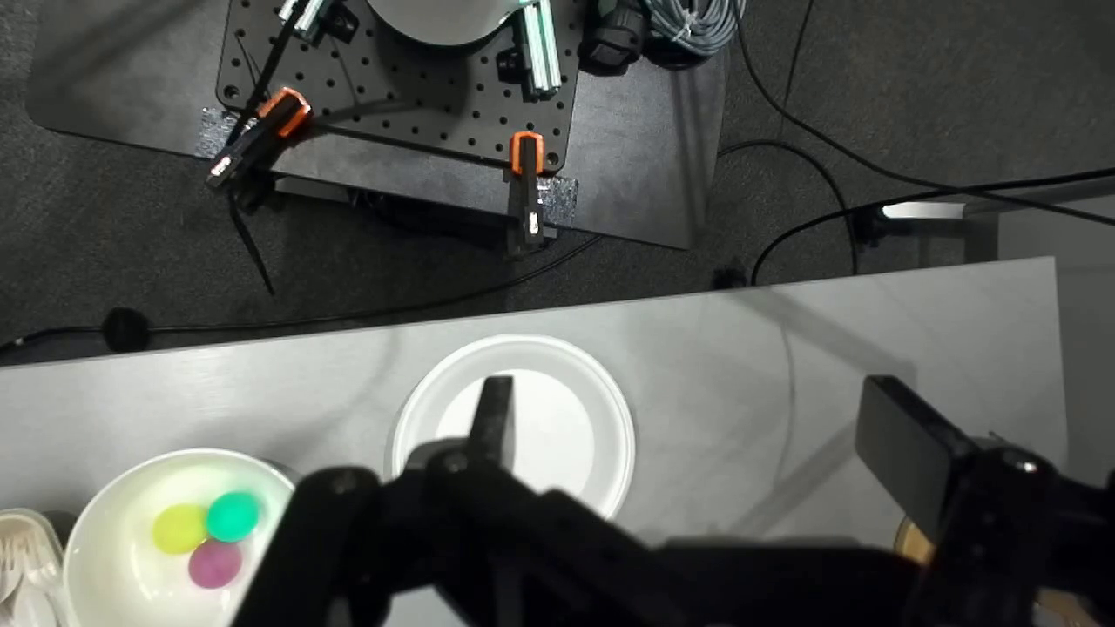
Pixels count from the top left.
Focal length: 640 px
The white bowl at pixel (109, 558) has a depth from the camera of 49.4 centimeters.
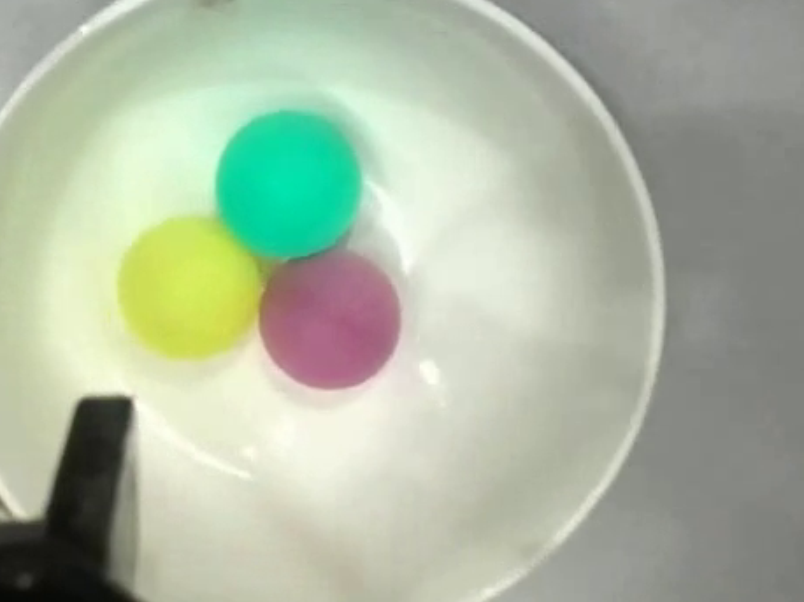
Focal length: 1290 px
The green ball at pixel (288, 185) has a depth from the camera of 32.9 centimeters.
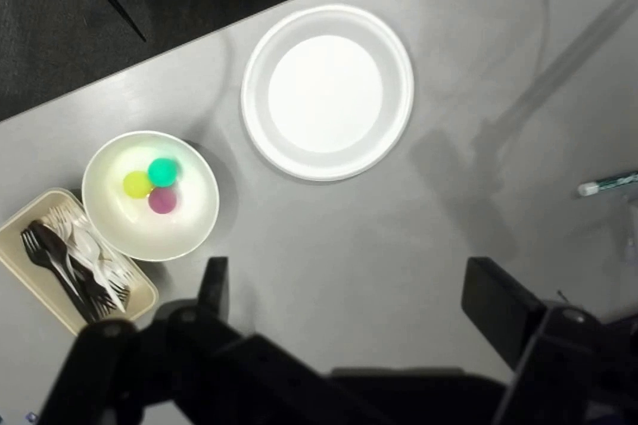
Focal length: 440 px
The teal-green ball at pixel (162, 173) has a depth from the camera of 58.5 centimeters.
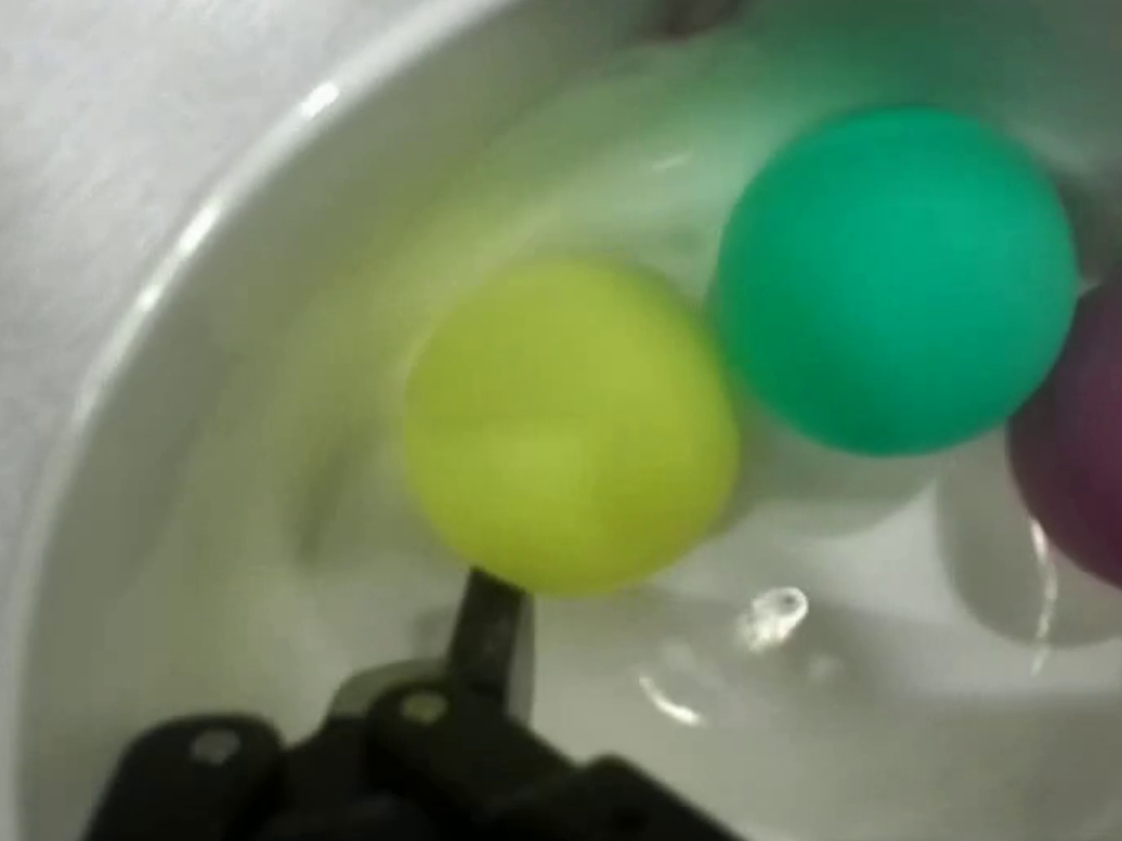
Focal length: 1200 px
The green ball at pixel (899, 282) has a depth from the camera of 12.5 centimeters.
